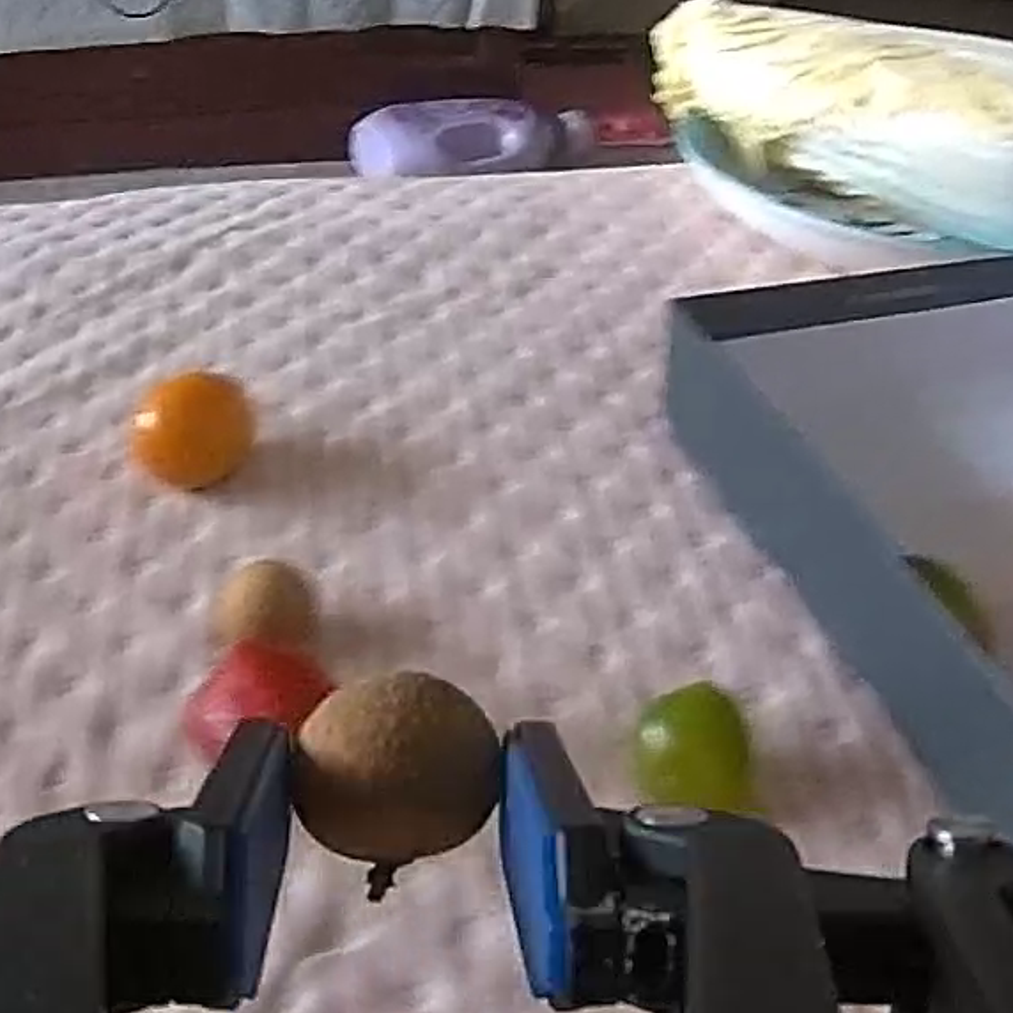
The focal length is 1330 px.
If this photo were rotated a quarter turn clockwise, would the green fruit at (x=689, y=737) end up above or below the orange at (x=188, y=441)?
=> Below
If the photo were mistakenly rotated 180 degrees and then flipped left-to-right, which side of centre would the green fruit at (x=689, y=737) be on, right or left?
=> Right
